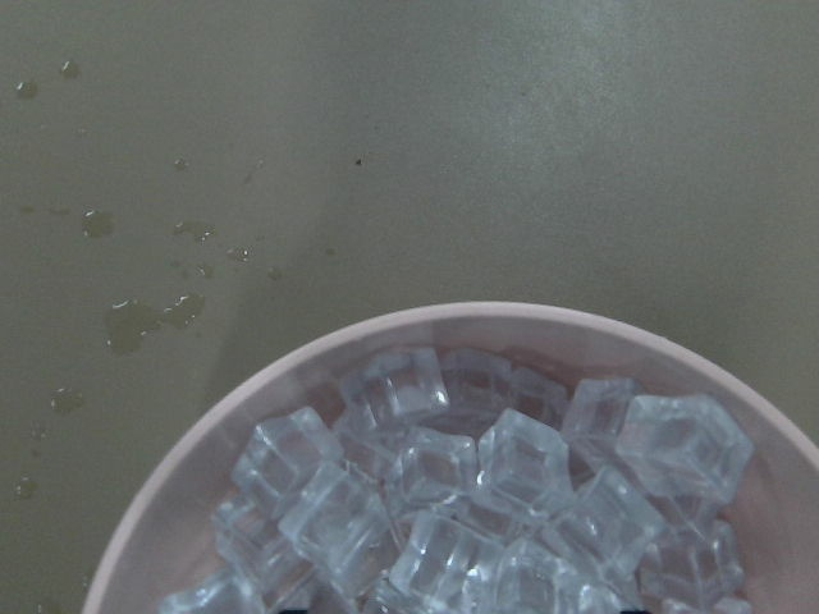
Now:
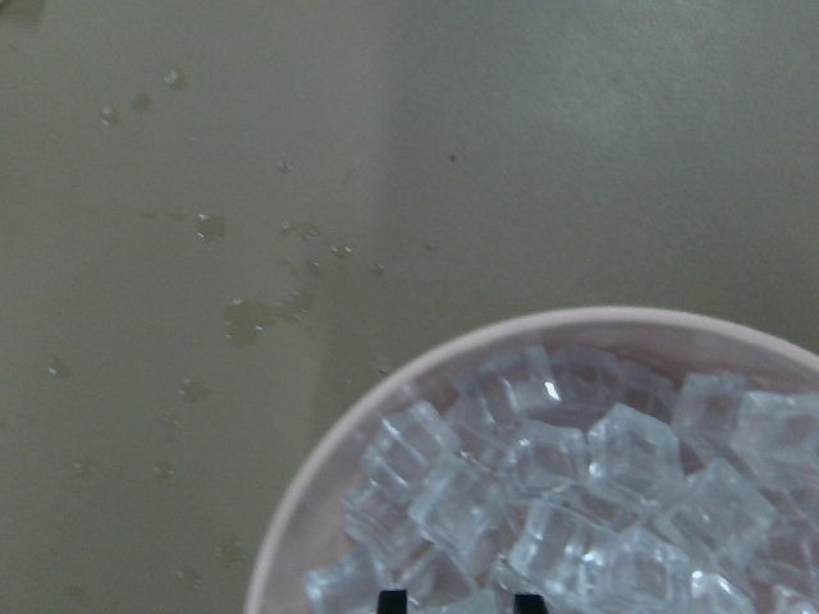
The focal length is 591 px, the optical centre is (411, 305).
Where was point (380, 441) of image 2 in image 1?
[256, 452]
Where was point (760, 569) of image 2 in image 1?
[651, 583]
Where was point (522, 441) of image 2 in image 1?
[410, 450]
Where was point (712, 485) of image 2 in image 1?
[600, 494]
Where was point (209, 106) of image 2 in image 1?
[103, 97]
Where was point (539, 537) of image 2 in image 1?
[423, 552]
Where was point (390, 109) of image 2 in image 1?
[296, 109]
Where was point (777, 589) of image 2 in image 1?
[667, 603]
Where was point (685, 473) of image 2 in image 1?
[575, 483]
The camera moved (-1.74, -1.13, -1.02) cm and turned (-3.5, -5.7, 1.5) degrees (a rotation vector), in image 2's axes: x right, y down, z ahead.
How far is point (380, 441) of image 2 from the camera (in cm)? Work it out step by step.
Same point in image 1: (256, 452)
Lens distortion: small
With the camera's turn undone = (256, 452) rotated by (3.5, 5.7, -1.5) degrees = (322, 415)
Parallax in x = 322 - 380 = -58 px
Pixels from centre = 322 - 411 = -89 px
Depth = (focal length * move right - pixels from centre * move ahead) / parallax = (591 * (-1.74) - (-89) * (-1.02)) / (-58) = (-1028.34 - 90.78) / (-58) = -1119.12 / (-58) = 19.3 cm
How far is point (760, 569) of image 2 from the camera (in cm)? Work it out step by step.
Same point in image 1: (651, 583)
Lens distortion: small
With the camera's turn undone = (651, 583) rotated by (3.5, 5.7, -1.5) degrees = (722, 545)
Parallax in x = 722 - 760 = -38 px
Pixels from centre = 722 - 411 = 311 px
Depth = (focal length * move right - pixels from centre * move ahead) / parallax = (591 * (-1.74) - 311 * (-1.02)) / (-38) = (-1028.34 - (-317.22)) / (-38) = -711.12 / (-38) = 18.7 cm
